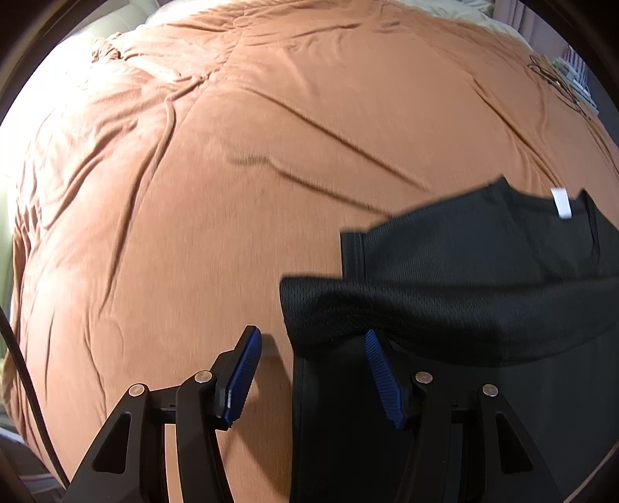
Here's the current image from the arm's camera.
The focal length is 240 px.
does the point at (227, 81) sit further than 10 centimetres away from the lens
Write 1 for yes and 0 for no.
1
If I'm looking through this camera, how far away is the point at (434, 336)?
10.3 centimetres
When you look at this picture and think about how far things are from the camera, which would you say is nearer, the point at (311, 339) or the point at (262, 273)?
the point at (311, 339)
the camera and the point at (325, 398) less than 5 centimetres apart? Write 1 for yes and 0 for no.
0
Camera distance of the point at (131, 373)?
12.1 centimetres
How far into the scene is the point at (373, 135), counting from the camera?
16.5 centimetres
